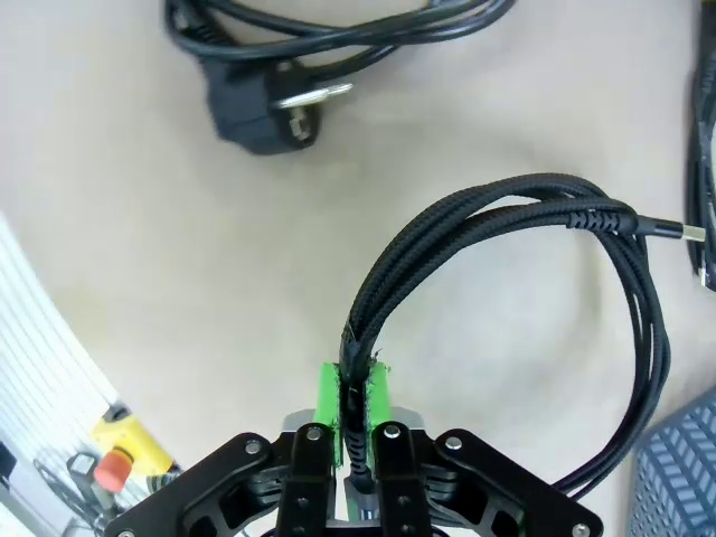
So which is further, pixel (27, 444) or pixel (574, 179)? pixel (27, 444)
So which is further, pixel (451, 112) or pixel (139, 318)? pixel (139, 318)
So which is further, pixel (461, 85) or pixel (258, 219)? pixel (258, 219)
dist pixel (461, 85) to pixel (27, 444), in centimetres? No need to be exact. 78
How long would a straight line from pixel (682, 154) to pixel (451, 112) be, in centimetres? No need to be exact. 13
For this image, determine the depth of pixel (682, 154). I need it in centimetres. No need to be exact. 16
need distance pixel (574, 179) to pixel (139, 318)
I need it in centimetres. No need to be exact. 22
